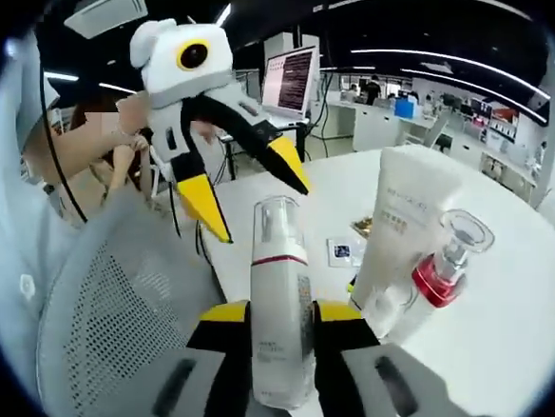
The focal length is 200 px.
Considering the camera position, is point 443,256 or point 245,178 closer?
point 443,256

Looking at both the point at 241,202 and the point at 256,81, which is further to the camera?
the point at 256,81

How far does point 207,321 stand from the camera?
0.078m

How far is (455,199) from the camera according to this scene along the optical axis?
0.083 metres

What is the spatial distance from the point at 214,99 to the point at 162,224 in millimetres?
171

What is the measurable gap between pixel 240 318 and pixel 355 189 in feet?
1.422

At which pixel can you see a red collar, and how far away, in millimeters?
(433,283), 88 millimeters

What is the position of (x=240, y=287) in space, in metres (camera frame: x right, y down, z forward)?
(-0.049, 0.104, 0.250)

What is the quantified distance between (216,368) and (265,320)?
0.040 metres

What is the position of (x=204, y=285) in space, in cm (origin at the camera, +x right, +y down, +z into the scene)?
(-10.2, 10.6, 25.3)

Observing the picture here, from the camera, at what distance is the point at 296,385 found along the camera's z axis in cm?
6.4

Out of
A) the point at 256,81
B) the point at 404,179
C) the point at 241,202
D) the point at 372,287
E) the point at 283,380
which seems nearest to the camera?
the point at 283,380

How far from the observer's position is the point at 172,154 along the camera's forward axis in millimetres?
126

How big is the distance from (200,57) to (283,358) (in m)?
0.197

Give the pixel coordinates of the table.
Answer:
[515, 298]

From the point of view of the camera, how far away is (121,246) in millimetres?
147

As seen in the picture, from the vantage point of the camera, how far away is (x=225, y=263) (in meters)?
0.288

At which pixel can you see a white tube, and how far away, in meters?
(408, 227), 0.114 meters

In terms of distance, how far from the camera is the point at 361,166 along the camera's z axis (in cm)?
58.2

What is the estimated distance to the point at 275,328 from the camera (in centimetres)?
8.0

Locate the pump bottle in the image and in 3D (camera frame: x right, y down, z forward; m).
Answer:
(280,303), at (0.001, 0.044, 0.087)
